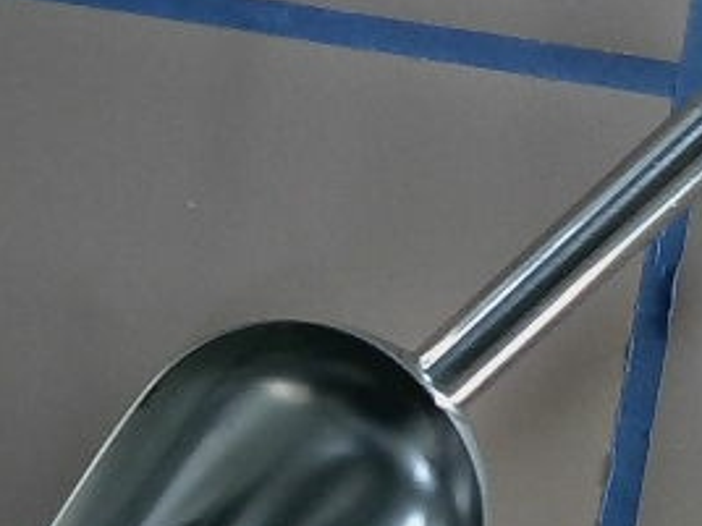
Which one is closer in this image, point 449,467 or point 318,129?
point 449,467

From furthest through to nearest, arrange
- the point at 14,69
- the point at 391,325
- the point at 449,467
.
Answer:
1. the point at 14,69
2. the point at 391,325
3. the point at 449,467

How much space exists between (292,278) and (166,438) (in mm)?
62

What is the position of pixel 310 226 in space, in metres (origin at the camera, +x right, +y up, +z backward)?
(-0.011, 0.010, -0.347)

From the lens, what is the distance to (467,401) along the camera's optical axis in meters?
0.29

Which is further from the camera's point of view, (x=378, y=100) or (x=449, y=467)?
(x=378, y=100)

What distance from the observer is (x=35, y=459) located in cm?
35.1

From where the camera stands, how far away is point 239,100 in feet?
1.16

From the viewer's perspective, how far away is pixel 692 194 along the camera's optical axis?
281 millimetres

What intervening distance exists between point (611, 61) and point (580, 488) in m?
0.12

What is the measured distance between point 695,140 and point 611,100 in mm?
63

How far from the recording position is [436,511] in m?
0.30

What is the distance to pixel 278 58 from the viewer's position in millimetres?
354

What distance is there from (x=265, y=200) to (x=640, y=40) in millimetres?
114

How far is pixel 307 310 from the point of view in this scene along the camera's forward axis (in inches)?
13.56

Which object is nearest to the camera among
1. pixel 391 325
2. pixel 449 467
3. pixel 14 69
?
pixel 449 467

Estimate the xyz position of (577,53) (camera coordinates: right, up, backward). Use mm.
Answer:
(64, 59, -341)

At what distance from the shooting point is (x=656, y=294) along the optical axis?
0.33 meters

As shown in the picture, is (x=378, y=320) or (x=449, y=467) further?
(x=378, y=320)

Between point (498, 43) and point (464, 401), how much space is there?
0.359 feet

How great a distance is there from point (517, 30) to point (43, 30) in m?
0.14

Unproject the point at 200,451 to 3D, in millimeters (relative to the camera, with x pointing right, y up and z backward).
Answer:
(-38, -47, -307)

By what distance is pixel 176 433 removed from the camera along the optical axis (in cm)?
30.8
